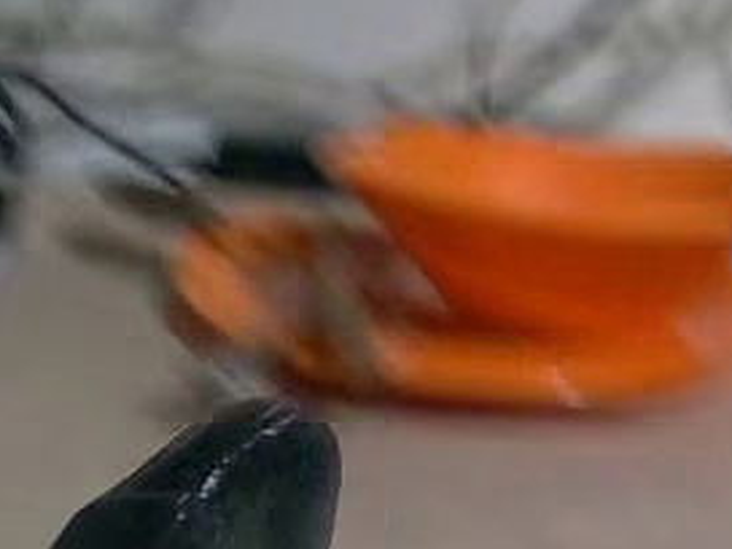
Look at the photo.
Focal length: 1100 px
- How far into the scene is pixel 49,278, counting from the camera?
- 47.2 centimetres
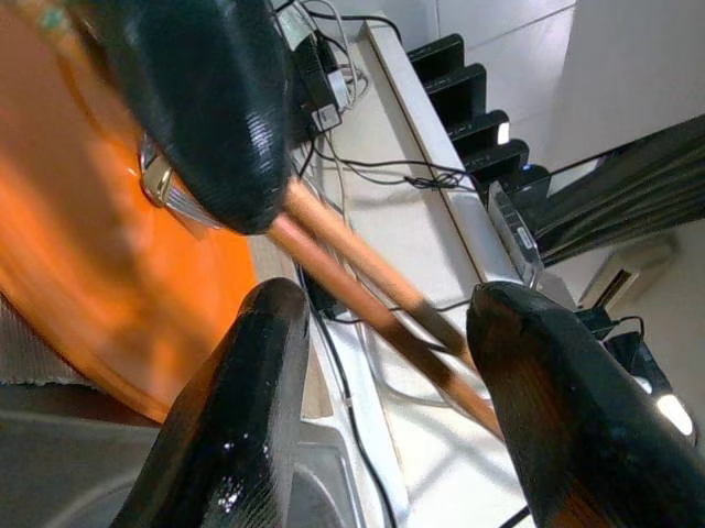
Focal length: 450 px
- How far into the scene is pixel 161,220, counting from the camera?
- 24.5 centimetres
